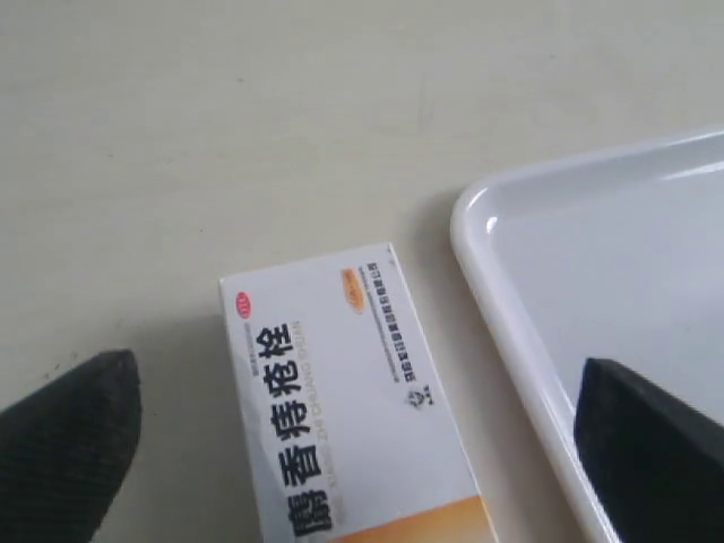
Which is closer to where the photo was taken from, the spot at pixel 217,80 or the box at 339,408?
Answer:
The box at 339,408
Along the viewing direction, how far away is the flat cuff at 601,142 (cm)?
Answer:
I don't see a flat cuff.
How far away from the viewer does the table at 284,112 sit (cm)?
Answer:
Roughly 26.2 cm
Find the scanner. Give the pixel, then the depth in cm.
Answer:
The camera can't see the scanner from here.
